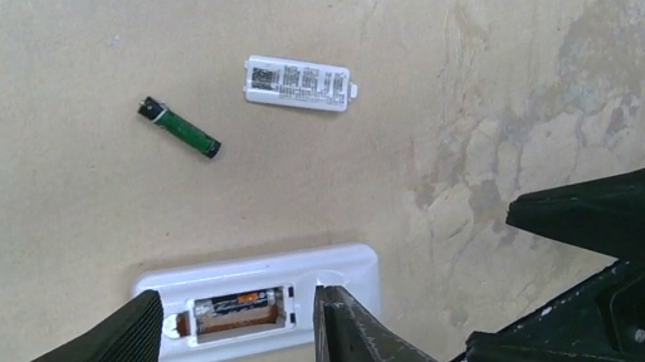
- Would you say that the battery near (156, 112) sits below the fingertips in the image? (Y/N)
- N.
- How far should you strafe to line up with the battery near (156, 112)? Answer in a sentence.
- With respect to the gripper tips, the lateral displacement of the battery near (156, 112) is 4.7cm left.
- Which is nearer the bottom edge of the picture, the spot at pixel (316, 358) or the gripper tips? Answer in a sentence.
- The spot at pixel (316, 358) is closer to the bottom edge than the gripper tips.
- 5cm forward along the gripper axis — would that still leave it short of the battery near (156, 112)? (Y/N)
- Y
